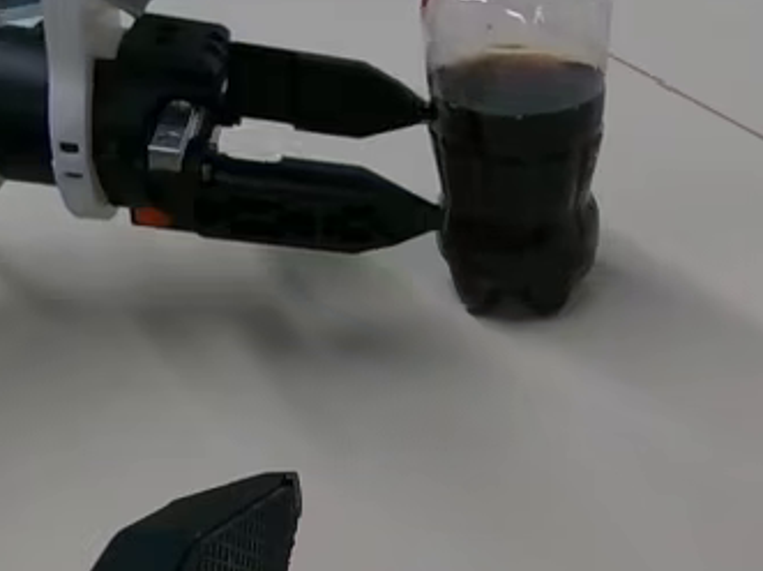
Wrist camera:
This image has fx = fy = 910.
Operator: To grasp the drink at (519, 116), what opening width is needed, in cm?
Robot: Best guess: 5.0 cm.
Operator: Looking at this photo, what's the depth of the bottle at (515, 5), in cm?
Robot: Estimated at 27.0 cm.
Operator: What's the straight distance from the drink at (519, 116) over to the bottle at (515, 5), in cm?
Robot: It comes to 3.2 cm.
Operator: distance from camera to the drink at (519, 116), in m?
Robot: Maybe 0.284 m.
